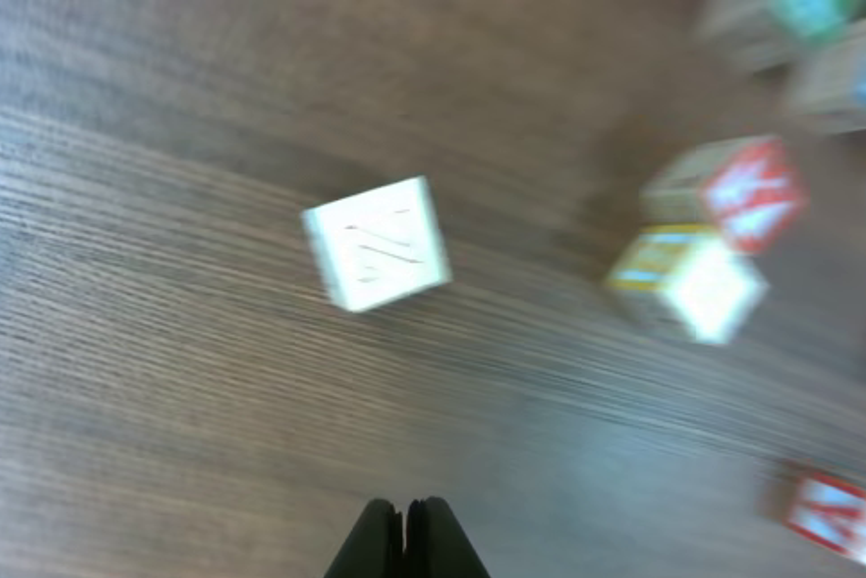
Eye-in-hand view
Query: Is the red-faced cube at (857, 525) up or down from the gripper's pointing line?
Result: Down
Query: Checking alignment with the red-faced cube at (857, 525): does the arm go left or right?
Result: Right
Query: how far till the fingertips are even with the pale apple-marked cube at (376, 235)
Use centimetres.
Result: 8.9 centimetres
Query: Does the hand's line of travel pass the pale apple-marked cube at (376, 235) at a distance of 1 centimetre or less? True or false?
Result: False
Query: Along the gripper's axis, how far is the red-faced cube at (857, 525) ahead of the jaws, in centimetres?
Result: 11.6 centimetres
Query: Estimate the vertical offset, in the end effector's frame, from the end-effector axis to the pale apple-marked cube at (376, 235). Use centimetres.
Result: 2.2 centimetres up
